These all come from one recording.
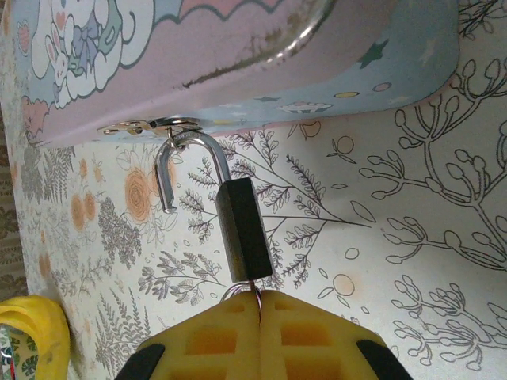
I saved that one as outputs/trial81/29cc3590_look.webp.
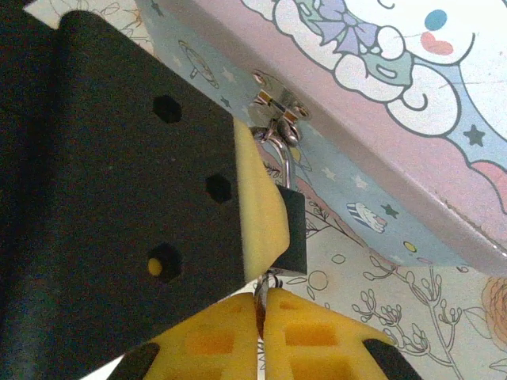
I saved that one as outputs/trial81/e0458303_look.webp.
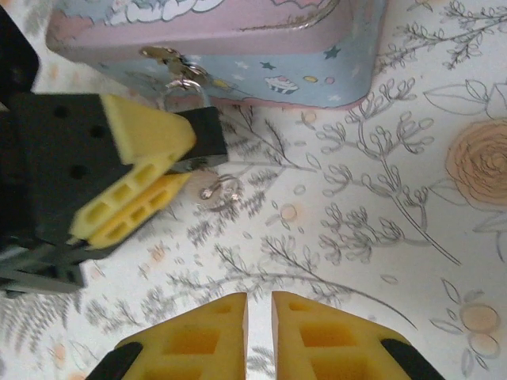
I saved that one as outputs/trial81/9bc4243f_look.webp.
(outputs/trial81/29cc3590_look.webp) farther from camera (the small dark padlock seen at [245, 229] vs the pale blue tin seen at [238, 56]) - The small dark padlock.
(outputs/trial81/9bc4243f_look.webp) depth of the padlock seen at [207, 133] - 0.144 m.
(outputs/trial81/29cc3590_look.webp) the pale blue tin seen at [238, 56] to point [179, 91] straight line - 0.019 m.
